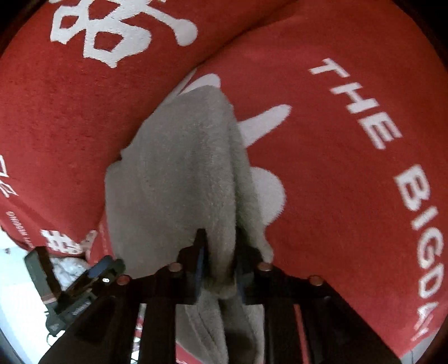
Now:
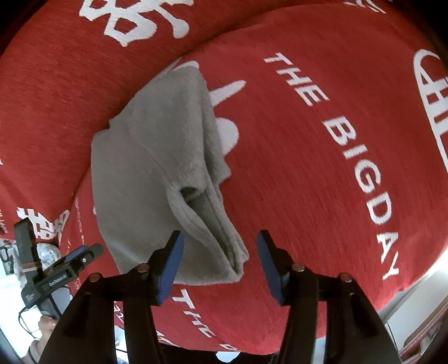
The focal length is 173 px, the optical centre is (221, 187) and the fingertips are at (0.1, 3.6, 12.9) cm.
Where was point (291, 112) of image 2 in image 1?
[355, 160]
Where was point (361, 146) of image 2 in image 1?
[433, 209]
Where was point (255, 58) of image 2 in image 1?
[298, 67]
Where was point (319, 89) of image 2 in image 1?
[390, 119]
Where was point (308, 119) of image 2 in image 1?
[377, 172]
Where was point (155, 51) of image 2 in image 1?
[158, 66]
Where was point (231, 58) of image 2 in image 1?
[264, 68]
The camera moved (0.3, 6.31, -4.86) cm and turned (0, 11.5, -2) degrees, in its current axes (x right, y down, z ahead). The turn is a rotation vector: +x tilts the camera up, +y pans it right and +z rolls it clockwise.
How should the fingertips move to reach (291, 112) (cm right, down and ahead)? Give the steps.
In image 1: (355, 160)
Lens distortion: too large to triangulate
Depth ≈ 15.7 cm
Right of the camera ≈ 7.3 cm
Down from the camera ≈ -7.8 cm
Offset = (right, down, depth) - fingertips = (7.3, -7.8, 15.7) - (0.1, 3.6, 12.9) = (7.2, -11.4, 2.8) cm
Would closing now pinch that exact spot? no
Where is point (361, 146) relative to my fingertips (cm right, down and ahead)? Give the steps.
In image 1: (433, 209)
Lens distortion: too large to triangulate
Depth ≈ 12.9 cm
Right of the camera ≈ 14.3 cm
Down from the camera ≈ -4.3 cm
Offset = (right, down, depth) - fingertips = (14.3, -4.3, 12.9) - (0.1, 3.6, 12.9) = (14.2, -7.9, 0.0) cm
Would closing now pinch that exact spot? no
